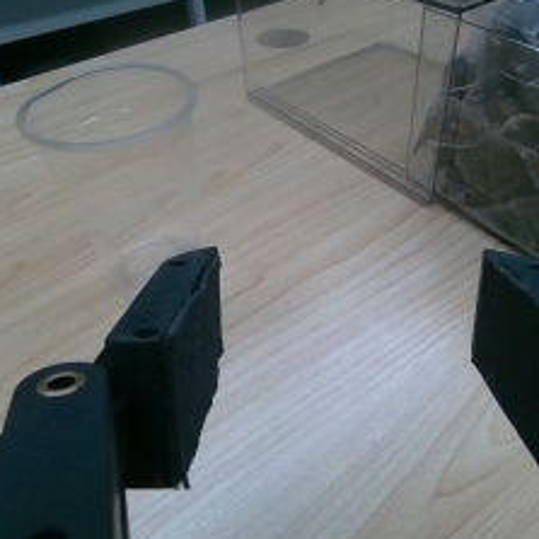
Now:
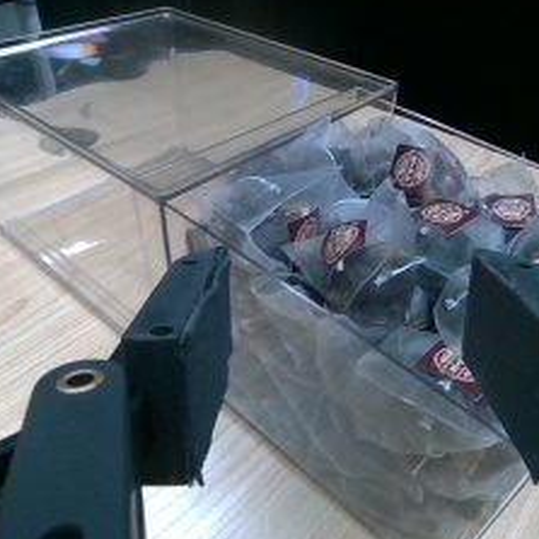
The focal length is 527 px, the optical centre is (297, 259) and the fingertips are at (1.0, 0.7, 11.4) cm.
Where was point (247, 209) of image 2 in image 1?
[530, 18]
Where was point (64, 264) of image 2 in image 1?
[308, 119]
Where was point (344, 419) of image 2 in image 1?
out of view
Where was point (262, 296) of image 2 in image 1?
out of view
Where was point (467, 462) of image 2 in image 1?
out of view
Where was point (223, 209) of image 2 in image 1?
[506, 22]
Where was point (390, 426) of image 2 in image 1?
out of view
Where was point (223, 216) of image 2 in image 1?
[508, 25]
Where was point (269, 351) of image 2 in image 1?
[530, 147]
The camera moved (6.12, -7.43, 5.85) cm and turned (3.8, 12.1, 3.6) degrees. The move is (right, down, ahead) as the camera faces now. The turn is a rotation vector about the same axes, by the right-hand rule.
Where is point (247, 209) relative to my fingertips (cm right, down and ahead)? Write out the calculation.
In image 1: (530, 18)
Lens distortion: small
Corrected for the turn = (530, 18) rotated by (-3.8, -12.1, -3.6) degrees = (390, 63)
Disparity in y = 63 - 209 = -146 px
Pixels from centre = 63 - 259 = -196 px
Depth = (focal length * move down - pixels from centre * move ahead) / disparity = (527 * (-7.43) - (-196) * 5.85) / (-146) = (-3915.61 - (-1146.6)) / (-146) = -2769.01 / (-146) = 19.0 cm
Right of the camera = (x - centre x) * depth / focal length = (247 - 297) * 19.0 / 527 = -1.8 cm
Down from the camera = (y - centre y) * depth / focal length = (209 - 259) * 19.0 / 527 = -1.8 cm
Offset = (right, down, depth) - fingertips = (-1.8, -1.8, 19.0) - (1.0, 0.7, 11.4) = (-2.8, -2.5, 7.6) cm
Between the fingers? no
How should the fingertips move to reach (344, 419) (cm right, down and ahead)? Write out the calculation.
In image 1: out of view, so can't triangulate
Estimated depth ~ 18.2 cm
Right of the camera = (x - centre x) * depth / focal length = (344 - 297) * 18.2 / 527 = 1.6 cm
Down from the camera = (y - centre y) * depth / focal length = (419 - 259) * 18.2 / 527 = 5.5 cm
Offset = (right, down, depth) - fingertips = (1.6, 5.5, 18.2) - (1.0, 0.7, 11.4) = (0.6, 4.8, 6.8) cm
Between the fingers? no
